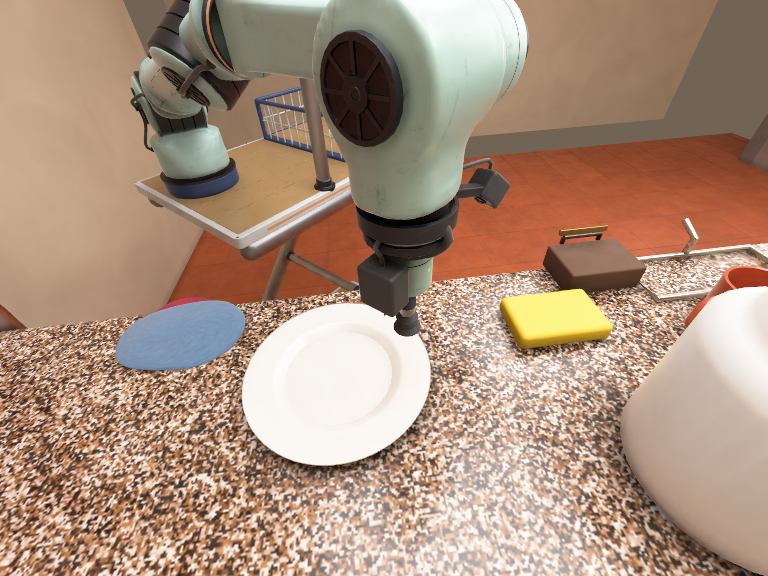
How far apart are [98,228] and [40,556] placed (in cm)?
160.5

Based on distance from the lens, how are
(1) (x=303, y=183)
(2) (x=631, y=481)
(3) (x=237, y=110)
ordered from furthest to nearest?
(3) (x=237, y=110) → (1) (x=303, y=183) → (2) (x=631, y=481)

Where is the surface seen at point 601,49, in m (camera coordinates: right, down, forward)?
(2.164, -2.373, 3.407)

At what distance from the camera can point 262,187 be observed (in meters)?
0.837

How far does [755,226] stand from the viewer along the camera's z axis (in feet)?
7.509

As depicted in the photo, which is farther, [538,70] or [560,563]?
[538,70]

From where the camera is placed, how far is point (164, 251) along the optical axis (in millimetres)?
2036

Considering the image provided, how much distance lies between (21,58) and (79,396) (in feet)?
5.084

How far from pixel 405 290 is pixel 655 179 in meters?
3.560

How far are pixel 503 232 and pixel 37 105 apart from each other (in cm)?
242.2

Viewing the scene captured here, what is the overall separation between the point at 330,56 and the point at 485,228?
2408 millimetres

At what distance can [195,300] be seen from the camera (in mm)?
1857

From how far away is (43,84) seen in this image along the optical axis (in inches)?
52.74

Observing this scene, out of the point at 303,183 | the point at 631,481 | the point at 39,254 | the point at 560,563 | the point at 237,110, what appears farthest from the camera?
the point at 237,110

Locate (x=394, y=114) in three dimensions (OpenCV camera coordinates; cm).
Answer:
(0.5, -7.8, 15.3)

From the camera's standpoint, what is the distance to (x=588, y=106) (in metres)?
3.758

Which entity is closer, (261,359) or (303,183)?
(261,359)

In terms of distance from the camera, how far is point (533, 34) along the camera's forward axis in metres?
3.255

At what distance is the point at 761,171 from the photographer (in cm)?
287.0

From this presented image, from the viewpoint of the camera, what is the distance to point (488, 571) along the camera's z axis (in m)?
0.323

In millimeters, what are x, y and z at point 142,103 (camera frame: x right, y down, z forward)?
(-483, -369, 685)

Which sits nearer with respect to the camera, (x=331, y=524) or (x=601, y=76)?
(x=331, y=524)

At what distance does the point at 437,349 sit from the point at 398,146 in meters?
0.394
